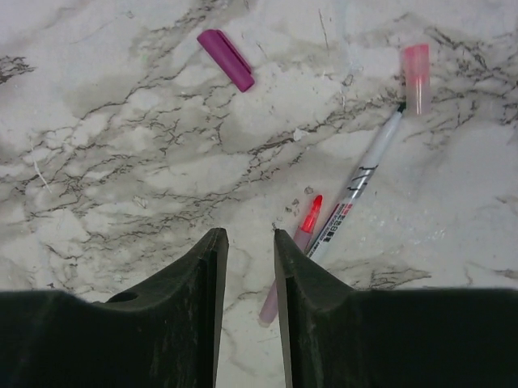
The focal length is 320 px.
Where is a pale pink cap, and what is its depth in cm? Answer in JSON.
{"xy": [417, 66], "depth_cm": 18.5}
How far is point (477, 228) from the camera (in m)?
0.20
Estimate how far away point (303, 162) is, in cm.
20.8
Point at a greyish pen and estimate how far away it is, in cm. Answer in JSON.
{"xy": [356, 190], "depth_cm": 20.2}
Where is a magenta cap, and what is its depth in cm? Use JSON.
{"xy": [225, 61], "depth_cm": 19.0}
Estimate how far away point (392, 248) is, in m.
0.21
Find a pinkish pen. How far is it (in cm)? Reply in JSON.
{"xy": [303, 236], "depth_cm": 21.4}
